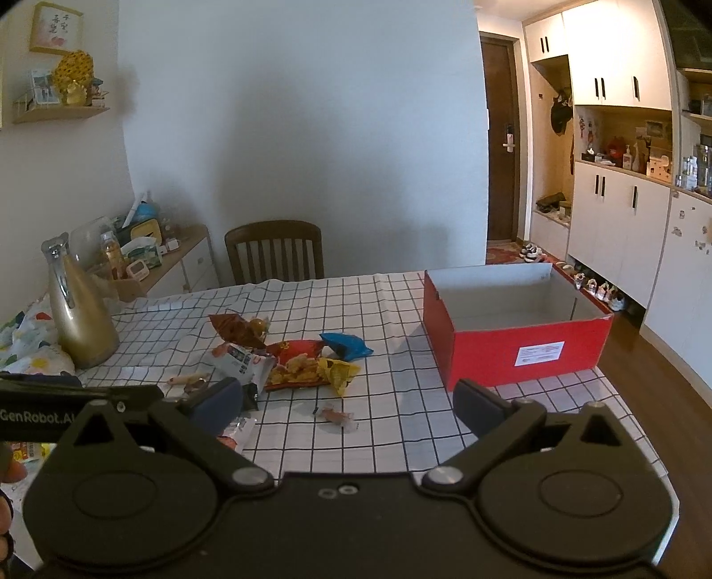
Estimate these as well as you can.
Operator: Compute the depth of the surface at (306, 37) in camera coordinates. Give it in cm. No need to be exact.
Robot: 102 centimetres.
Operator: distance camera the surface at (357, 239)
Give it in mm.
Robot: 1465 millimetres.
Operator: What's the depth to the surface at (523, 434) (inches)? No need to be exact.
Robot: 3 inches.
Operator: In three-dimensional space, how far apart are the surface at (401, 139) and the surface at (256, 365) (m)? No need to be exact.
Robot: 1.15 metres.
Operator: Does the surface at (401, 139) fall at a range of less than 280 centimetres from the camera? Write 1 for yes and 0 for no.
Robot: 1
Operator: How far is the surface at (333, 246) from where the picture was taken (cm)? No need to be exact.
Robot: 147 centimetres.
